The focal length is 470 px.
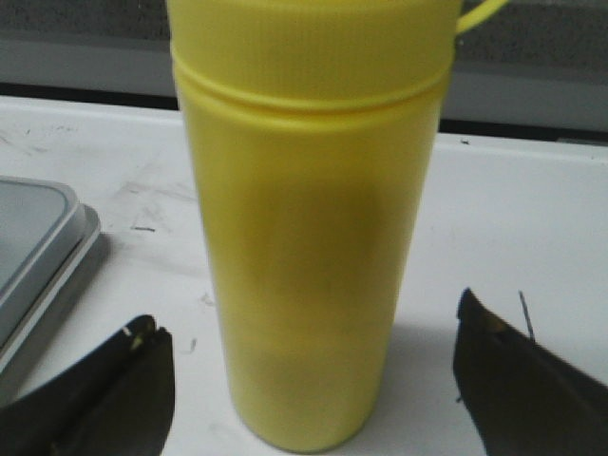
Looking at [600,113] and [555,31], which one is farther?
[600,113]

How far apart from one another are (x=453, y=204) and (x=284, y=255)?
0.669ft

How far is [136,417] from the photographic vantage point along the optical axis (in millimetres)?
96

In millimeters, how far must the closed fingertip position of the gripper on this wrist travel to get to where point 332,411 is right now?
62

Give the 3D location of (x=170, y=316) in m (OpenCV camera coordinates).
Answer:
(-0.063, 0.048, 0.225)

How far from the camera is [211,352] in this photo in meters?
0.211

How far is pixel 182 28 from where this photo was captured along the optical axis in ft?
0.291

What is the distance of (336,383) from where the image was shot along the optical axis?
0.155 m

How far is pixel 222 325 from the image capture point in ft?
0.499

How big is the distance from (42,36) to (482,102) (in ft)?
1.059

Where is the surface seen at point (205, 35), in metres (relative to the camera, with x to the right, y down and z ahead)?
(-0.017, -0.033, 0.085)

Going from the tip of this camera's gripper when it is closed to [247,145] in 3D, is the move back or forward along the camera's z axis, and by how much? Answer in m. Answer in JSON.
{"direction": "back", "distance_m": 0.022}

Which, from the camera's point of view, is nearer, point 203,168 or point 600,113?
point 203,168

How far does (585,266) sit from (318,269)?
20.2cm

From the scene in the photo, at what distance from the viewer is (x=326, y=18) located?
7.8 cm

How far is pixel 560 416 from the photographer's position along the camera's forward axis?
71 millimetres

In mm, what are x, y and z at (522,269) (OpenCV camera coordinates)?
(118, 28, 251)

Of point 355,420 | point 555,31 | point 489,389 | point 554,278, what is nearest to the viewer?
point 489,389

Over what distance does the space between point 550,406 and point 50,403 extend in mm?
79

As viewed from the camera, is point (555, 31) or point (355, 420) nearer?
point (355, 420)

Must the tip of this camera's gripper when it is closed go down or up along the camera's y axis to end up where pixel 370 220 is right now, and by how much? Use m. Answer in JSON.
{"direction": "up", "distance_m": 0.031}

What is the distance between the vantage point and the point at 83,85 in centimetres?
37.6

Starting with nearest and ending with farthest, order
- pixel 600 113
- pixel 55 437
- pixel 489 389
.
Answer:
pixel 55 437 < pixel 489 389 < pixel 600 113

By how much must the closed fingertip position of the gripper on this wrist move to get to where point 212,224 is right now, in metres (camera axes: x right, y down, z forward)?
(-0.025, -0.030, 0.002)

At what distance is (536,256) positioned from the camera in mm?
258

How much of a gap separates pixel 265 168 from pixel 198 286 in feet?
0.513

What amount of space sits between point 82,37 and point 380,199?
1.048 feet
